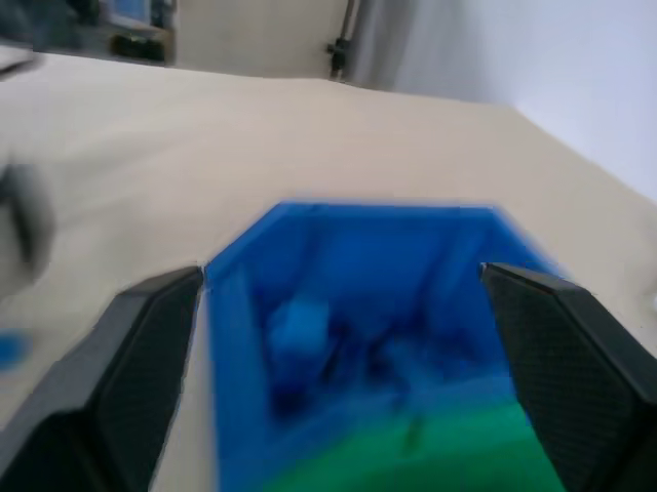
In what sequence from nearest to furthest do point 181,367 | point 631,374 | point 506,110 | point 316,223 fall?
1. point 631,374
2. point 181,367
3. point 316,223
4. point 506,110

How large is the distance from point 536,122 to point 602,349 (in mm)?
841

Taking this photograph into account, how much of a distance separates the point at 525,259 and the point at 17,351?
27.3 cm

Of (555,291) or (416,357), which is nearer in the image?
(555,291)

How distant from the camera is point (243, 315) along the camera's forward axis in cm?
17.9

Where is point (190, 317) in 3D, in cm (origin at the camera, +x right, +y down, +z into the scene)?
(-3.0, 1.7, 9.2)

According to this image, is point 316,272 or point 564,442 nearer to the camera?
point 564,442

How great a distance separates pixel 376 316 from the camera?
251 mm

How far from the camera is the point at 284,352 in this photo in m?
0.193

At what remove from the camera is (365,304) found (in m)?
0.250

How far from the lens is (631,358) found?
0.061m

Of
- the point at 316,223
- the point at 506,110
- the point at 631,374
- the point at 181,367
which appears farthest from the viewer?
the point at 506,110

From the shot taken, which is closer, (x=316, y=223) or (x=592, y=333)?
(x=592, y=333)

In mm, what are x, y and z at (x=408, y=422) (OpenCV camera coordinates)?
(26, 54, 123)

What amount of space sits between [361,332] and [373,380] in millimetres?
32

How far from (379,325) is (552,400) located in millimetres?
177

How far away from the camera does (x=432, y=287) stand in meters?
0.259

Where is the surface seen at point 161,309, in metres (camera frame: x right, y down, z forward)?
(-0.030, 0.012, 0.076)

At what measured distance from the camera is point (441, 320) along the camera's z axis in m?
0.259

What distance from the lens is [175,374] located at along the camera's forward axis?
3.13 inches

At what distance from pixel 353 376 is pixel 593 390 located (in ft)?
0.534

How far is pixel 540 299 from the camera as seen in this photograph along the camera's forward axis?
76 mm

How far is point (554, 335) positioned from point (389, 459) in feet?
0.224
